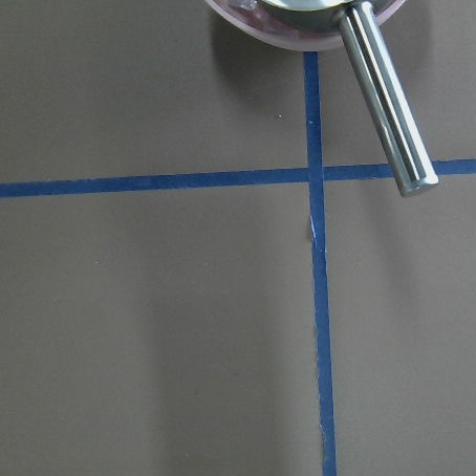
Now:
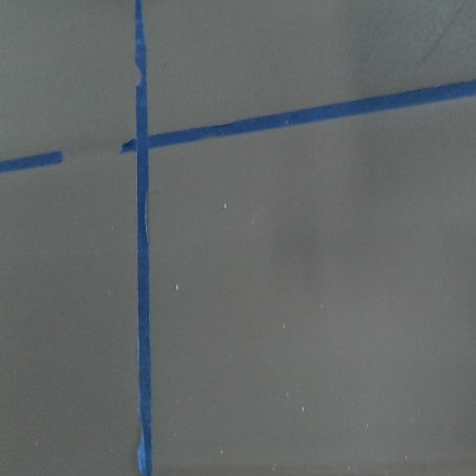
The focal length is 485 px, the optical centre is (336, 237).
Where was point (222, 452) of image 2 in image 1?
out of view
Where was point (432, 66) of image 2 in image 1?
[44, 162]
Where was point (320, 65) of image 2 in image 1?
out of view
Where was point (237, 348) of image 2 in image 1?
out of view
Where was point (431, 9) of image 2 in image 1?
[44, 108]
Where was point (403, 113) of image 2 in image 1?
[18, 202]
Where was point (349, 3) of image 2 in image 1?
out of view
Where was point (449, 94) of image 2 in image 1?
[58, 190]
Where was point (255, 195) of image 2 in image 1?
out of view
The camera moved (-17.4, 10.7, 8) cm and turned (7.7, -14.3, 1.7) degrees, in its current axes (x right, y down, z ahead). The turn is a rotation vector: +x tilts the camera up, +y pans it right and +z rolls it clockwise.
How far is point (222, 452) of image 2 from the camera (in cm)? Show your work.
In image 1: out of view, so can't triangulate
Depth by eye ≈ 31.8 cm
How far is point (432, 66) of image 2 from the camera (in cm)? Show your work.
In image 1: (44, 162)
Lens distortion: small
Without the rotation = (44, 162) rotated by (-7.7, 14.3, -1.7) degrees = (191, 238)
Parallax in x = 191 − 432 = -241 px
Pixels from centre = 191 − 336 = -145 px
Depth = (focal length × move right − pixels from centre × move ahead) / parallax = (485 × (-17.4) − (-145) × 8) / (-241) = (-8439 − (-1160)) / (-241) = -7279 / (-241) = 30.2 cm
